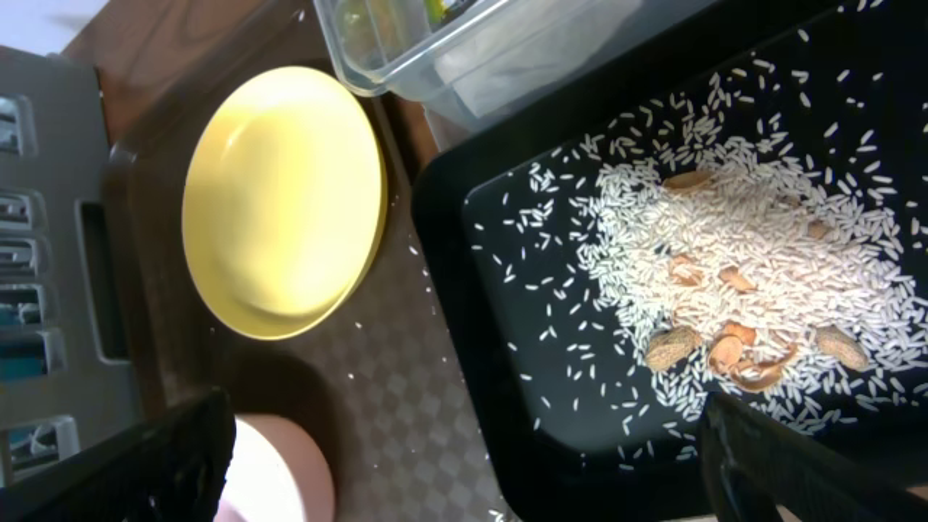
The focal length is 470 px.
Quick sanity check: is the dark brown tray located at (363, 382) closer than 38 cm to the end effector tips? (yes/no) yes
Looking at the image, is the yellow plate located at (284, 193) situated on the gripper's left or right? left
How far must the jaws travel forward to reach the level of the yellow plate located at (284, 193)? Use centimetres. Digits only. 24.8
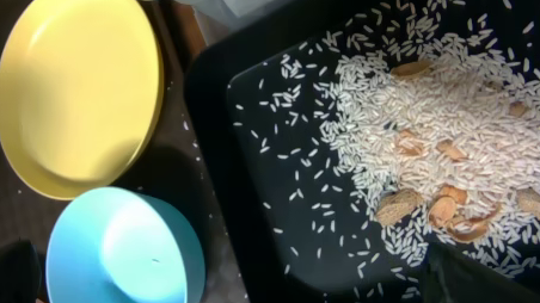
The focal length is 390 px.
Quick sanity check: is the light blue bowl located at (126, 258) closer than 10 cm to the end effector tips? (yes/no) no
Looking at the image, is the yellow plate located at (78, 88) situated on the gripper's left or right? left
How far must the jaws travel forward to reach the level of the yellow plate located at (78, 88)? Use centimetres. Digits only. 24.4
